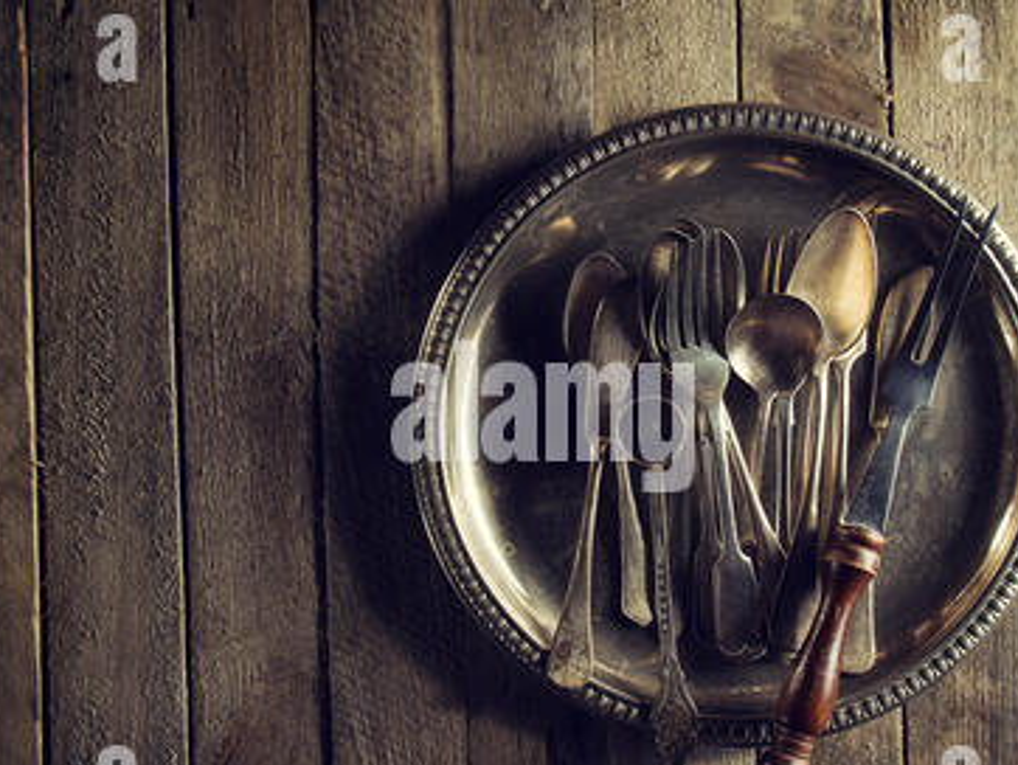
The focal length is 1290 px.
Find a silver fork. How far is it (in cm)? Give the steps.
Position in the image: (712, 442)
Endpoints: (690, 240), (735, 656)
Size in pixels = √((735 − 690)² + (656 − 240)²) = 418 px
True size ≈ 20.0 cm
Distance = focal length × true size ÷ size in pixels = 1290 × 20.0 ÷ 418 = 61.7 cm
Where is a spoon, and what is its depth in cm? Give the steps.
Position in the image: (842, 316)
Endpoints: (791, 648), (847, 209)
Size in pixels = √((847 − 791)² + (648 − 209)²) = 443 px
True size ≈ 21.2 cm
Distance = focal length × true size ÷ size in pixels = 1290 × 21.2 ÷ 443 = 61.7 cm
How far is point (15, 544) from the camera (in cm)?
65.3
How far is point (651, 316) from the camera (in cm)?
61.6
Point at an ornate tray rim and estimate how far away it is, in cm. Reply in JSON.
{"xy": [895, 167], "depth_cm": 61.0}
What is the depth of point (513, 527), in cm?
63.5
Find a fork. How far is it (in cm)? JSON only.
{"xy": [861, 538], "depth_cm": 58.9}
